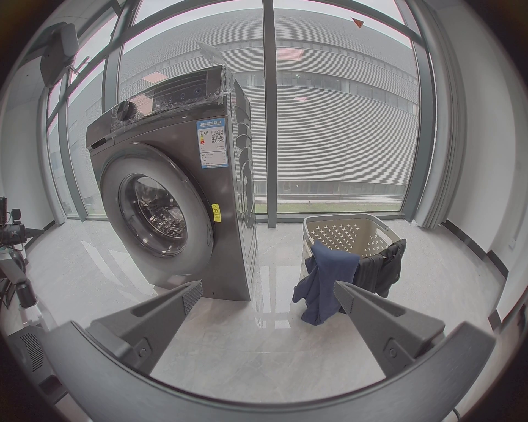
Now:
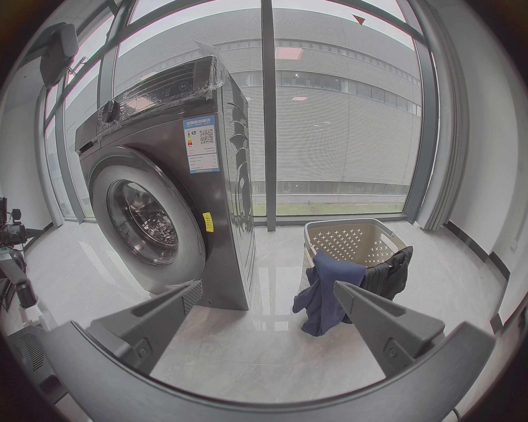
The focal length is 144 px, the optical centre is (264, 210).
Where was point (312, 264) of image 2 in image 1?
[310, 254]
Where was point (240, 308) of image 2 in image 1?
[243, 298]
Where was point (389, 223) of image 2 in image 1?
[387, 221]
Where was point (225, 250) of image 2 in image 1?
[230, 241]
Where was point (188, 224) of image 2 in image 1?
[198, 214]
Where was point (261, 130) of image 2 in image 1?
[263, 130]
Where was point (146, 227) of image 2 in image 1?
[154, 220]
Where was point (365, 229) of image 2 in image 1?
[361, 224]
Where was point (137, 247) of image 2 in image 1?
[145, 240]
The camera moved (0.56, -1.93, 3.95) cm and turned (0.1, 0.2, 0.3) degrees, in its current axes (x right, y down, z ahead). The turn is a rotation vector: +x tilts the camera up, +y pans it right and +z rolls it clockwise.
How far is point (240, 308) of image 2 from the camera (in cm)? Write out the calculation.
Same point in image 1: (243, 298)
Lens distortion: too large to triangulate
Depth by eye ≈ 53.1 cm
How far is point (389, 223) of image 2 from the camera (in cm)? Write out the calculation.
Same point in image 1: (387, 221)
Lens distortion: too large to triangulate
Depth by eye ≈ 111.0 cm
